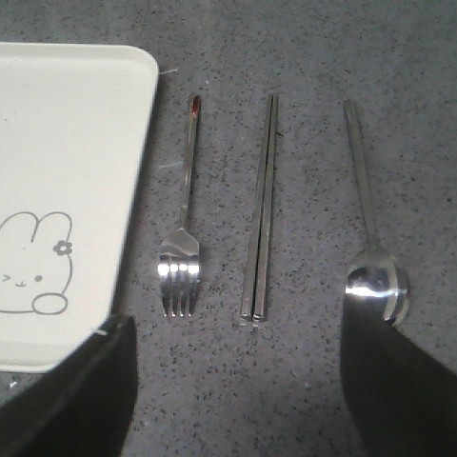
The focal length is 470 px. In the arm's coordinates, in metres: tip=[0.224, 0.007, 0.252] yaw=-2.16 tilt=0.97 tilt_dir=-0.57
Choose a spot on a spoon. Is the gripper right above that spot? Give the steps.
Spoon: at (378, 283)
Spot straight below the gripper: (256, 446)
Error right in the picture: about 0.076 m
Error up in the picture: about 0.087 m
Picture right, in the arm's axes = (cos(yaw), sin(yaw)) = (cos(-2.16), sin(-2.16)) = (-0.556, -0.831)
Picture up, in the arm's axes = (-sin(yaw), cos(yaw)) = (0.831, -0.556)
Move = error right * picture right + error up * picture up = 0.076 * (-0.556, -0.831) + 0.087 * (0.831, -0.556) = (0.030, -0.112) m
Target = tip + move = (0.224, 0.007) + (0.030, -0.112) = (0.254, -0.105) m
Distance to move = sqrt(0.030^2 + (-0.112)^2) = 0.116 m
Lined up (within 0.02 m)? 0.116 >= 0.02, so no
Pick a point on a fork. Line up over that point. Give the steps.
Fork: at (179, 249)
Spot straight below the gripper: (256, 446)
Error right in the picture: about -0.044 m
Error up in the picture: about 0.110 m
Picture right, in the arm's axes = (cos(yaw), sin(yaw)) = (cos(-2.16), sin(-2.16)) = (-0.556, -0.831)
Picture up, in the arm's axes = (-sin(yaw), cos(yaw)) = (0.831, -0.556)
Move = error right * picture right + error up * picture up = -0.044 * (-0.556, -0.831) + 0.110 * (0.831, -0.556) = (0.116, -0.025) m
Target = tip + move = (0.224, 0.007) + (0.116, -0.025) = (0.340, -0.018) m
Distance to move = sqrt(0.116^2 + (-0.025)^2) = 0.119 m
Already lined up (within 0.02 m)? 0.119 >= 0.02, so no
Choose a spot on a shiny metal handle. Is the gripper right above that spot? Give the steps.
Shiny metal handle: at (350, 111)
Spot straight below the gripper: (256, 446)
Error right in the picture: about 0.082 m
Error up in the picture: about 0.230 m
Picture right, in the arm's axes = (cos(yaw), sin(yaw)) = (cos(-2.16), sin(-2.16)) = (-0.556, -0.831)
Picture up, in the arm's axes = (-sin(yaw), cos(yaw)) = (0.831, -0.556)
Move = error right * picture right + error up * picture up = 0.082 * (-0.556, -0.831) + 0.230 * (0.831, -0.556) = (0.146, -0.196) m
Target = tip + move = (0.224, 0.007) + (0.146, -0.196) = (0.370, -0.189) m
Distance to move = sqrt(0.146^2 + (-0.196)^2) = 0.244 m
Lined up (within 0.02 m)? 0.244 >= 0.02, so no
